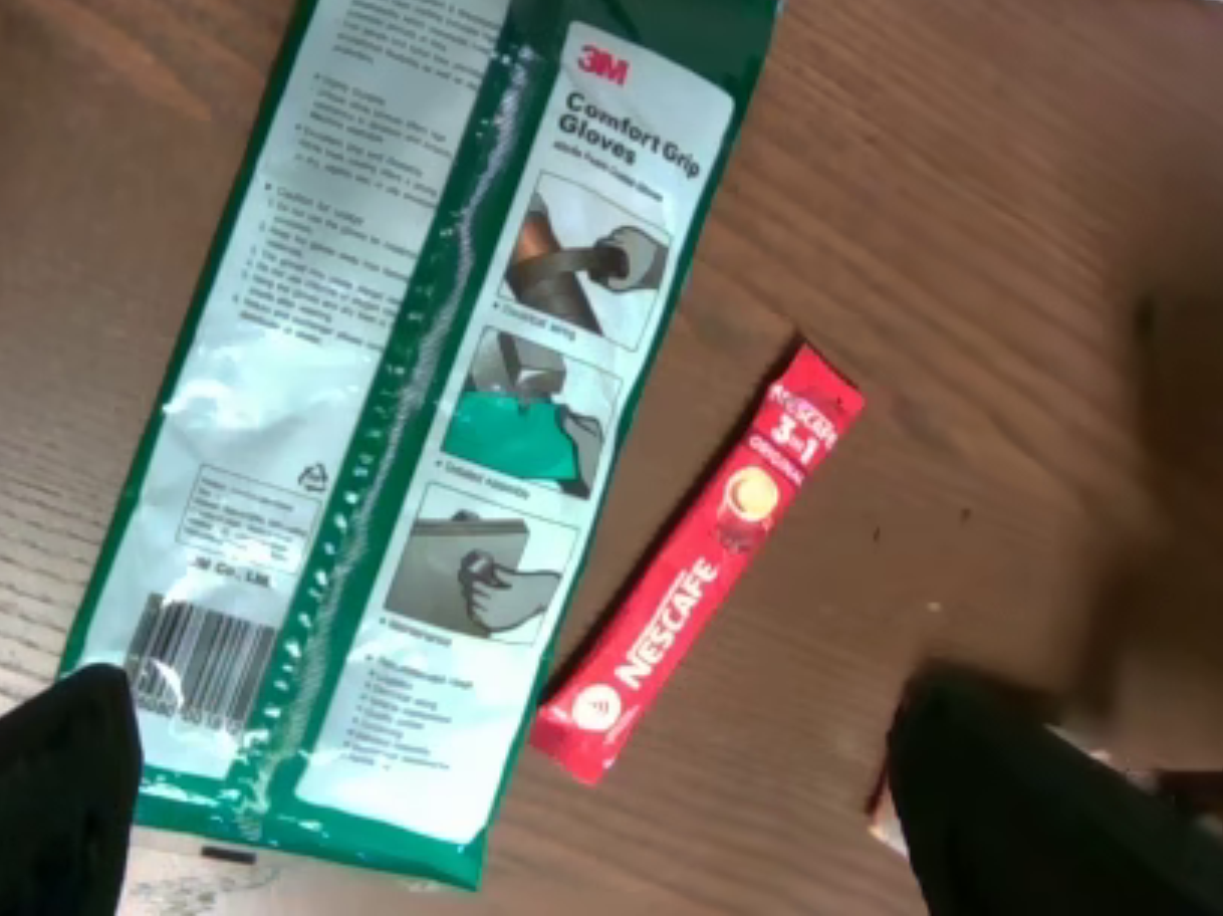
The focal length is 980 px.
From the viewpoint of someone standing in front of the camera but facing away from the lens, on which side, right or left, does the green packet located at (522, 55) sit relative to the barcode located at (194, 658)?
Right.
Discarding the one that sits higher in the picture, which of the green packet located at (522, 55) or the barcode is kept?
The barcode.
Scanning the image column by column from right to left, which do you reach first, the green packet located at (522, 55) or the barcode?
The green packet.
